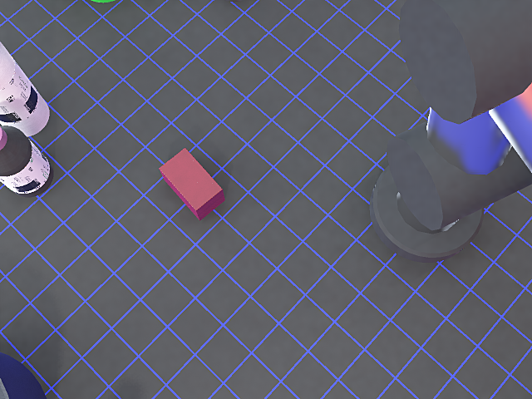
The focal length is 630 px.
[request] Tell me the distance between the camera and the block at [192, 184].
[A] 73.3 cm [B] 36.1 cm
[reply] A
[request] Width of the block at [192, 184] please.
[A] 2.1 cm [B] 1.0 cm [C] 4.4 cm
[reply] C
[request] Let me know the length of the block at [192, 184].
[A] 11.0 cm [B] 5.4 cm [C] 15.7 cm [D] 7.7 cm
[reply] D
